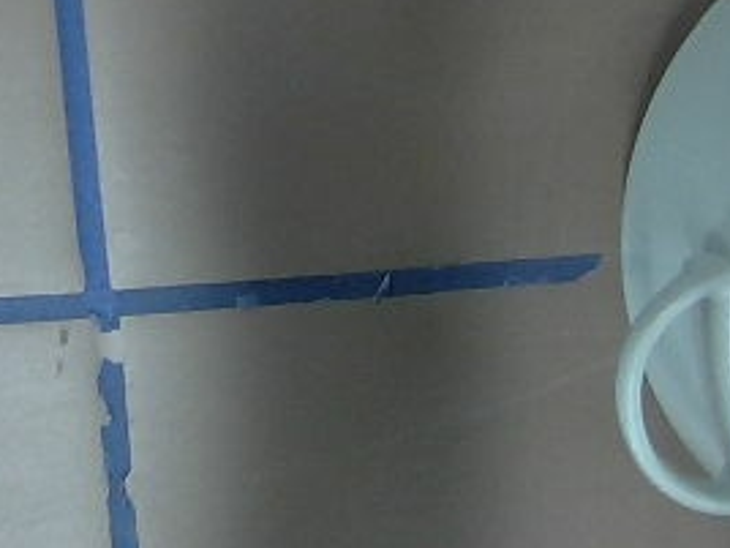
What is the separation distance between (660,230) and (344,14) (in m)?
0.13

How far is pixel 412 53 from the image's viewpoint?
0.45 m

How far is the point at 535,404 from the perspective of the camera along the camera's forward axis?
19.11 inches

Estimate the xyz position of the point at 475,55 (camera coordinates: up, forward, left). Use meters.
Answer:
(0.078, 0.449, -0.040)

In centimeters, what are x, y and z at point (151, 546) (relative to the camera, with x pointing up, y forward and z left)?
(-10.2, 48.2, 8.1)

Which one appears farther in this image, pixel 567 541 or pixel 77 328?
pixel 567 541

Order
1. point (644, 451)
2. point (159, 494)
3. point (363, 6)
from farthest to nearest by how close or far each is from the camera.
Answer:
1. point (159, 494)
2. point (363, 6)
3. point (644, 451)

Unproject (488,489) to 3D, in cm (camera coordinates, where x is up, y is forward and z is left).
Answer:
(-8.1, 49.2, -4.7)

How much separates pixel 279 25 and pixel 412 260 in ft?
0.33

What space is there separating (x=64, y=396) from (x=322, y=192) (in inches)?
4.78

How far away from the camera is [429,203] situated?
1.513 feet

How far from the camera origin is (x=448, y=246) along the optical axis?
46.6 cm

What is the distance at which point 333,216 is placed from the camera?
1.504 ft

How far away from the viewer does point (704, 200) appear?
15.16 inches

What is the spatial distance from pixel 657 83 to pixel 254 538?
22.6cm

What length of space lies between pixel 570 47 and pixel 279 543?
215mm

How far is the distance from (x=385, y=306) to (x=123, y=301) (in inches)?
3.77

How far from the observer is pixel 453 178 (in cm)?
46.0

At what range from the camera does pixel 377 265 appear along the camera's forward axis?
1.525 feet

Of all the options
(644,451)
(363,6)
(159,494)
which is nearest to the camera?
(644,451)

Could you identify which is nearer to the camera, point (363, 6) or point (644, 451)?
point (644, 451)

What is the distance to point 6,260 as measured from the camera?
449mm

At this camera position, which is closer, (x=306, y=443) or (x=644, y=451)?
(x=644, y=451)
